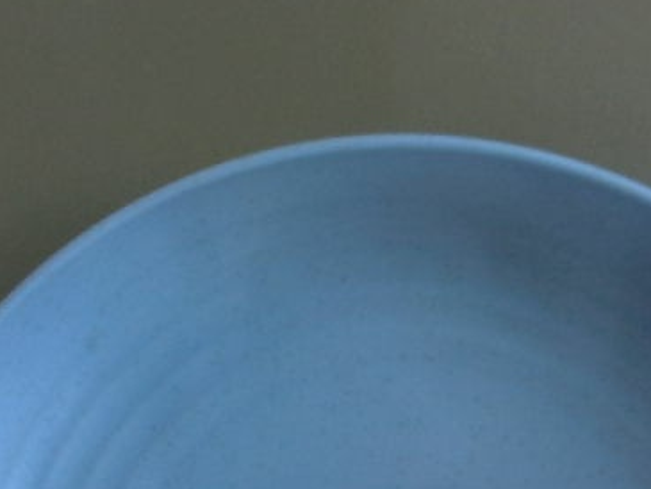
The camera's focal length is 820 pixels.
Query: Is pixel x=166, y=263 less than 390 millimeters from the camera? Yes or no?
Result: Yes.
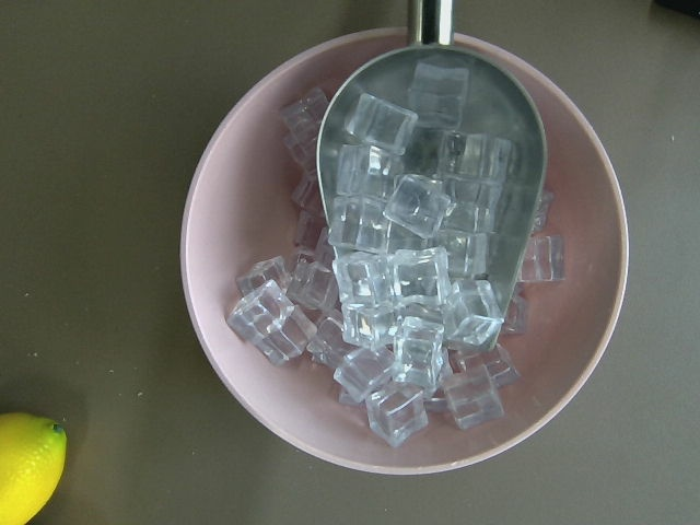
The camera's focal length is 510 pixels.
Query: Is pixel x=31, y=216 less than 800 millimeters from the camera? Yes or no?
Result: Yes.
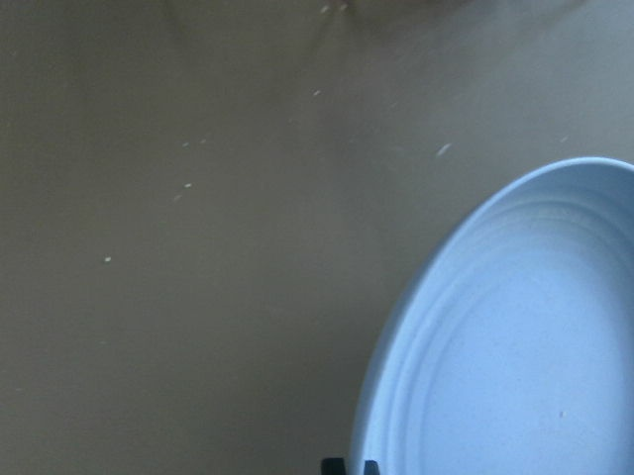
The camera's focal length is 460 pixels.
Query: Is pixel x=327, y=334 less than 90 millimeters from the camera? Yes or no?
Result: No.
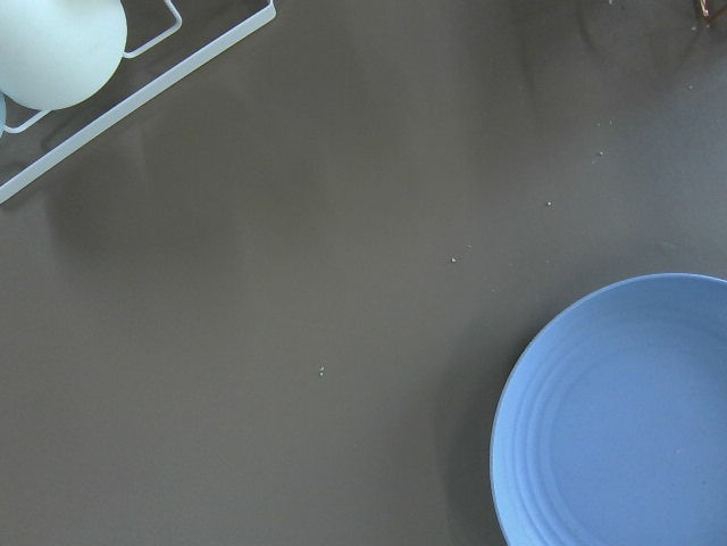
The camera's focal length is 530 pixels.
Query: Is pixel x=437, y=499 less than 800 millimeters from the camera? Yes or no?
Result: Yes.
